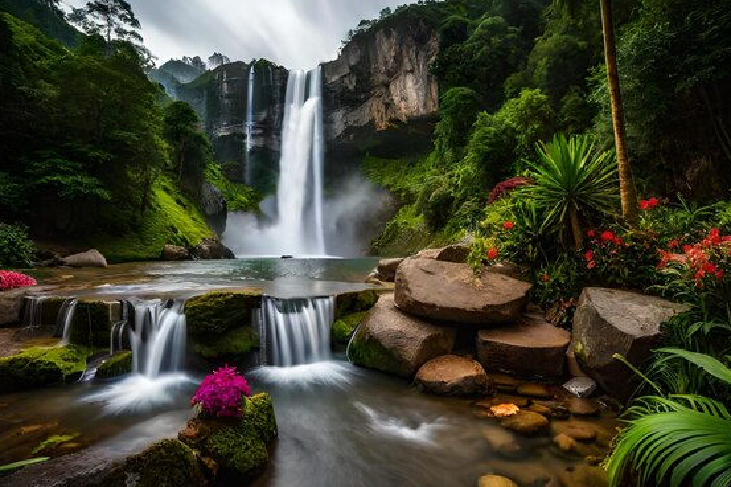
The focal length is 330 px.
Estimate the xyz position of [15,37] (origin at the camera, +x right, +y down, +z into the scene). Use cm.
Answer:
(-1775, -1044, 1759)

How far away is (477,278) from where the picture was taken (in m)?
5.16

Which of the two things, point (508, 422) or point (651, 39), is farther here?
point (651, 39)

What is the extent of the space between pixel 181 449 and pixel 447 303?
351 centimetres

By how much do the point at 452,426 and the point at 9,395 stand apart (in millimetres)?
5166

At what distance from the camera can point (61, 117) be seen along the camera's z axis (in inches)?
608

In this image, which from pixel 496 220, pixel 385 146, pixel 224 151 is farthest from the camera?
pixel 224 151

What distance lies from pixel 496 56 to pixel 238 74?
1321 inches

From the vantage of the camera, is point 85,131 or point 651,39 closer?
point 651,39

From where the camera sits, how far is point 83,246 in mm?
15268

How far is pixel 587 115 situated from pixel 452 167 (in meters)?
8.69

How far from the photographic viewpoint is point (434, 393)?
414cm

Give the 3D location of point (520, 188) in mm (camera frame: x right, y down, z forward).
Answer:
(2800, -988, 5882)

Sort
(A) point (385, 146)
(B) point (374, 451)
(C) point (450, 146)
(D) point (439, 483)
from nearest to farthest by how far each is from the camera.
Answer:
(D) point (439, 483) → (B) point (374, 451) → (C) point (450, 146) → (A) point (385, 146)

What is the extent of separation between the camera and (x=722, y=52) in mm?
7090

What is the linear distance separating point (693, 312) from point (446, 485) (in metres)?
2.67

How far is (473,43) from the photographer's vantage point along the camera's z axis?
22.4 metres

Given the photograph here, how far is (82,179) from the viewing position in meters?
14.3

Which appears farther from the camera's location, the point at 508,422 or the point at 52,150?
the point at 52,150

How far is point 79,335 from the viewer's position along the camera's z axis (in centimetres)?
517

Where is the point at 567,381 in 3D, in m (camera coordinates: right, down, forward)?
(2.50, 1.70, 3.98)

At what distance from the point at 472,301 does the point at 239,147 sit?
43059mm

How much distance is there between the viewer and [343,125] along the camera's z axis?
35519mm
